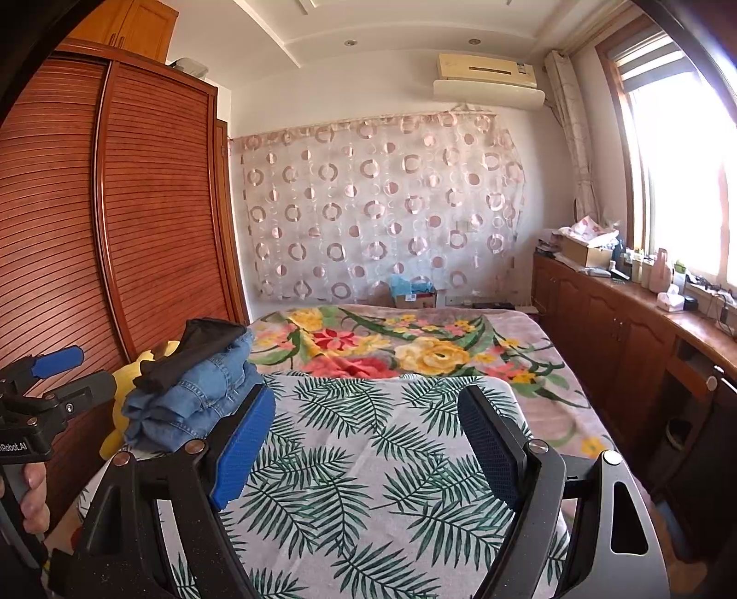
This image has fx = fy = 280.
camera depth of the surface at 314,141: 1.87 m
the surface at 328,336 distance from viewpoint: 1.29 m
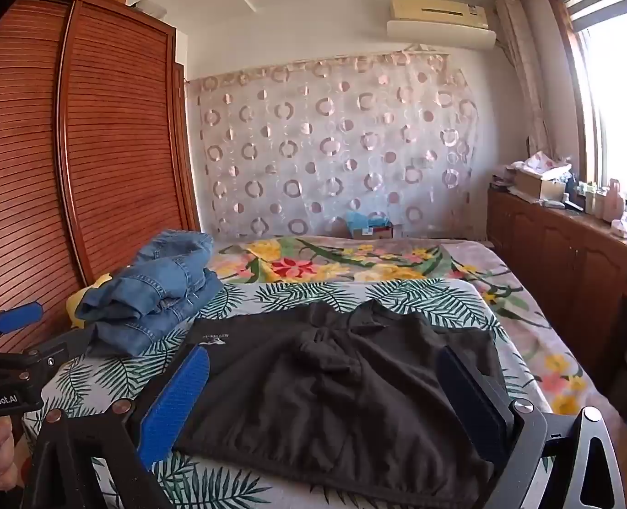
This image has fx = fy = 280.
camera depth of the surface at 140,85: 0.93 m
the surface at 295,266 distance from viewpoint: 1.27 m
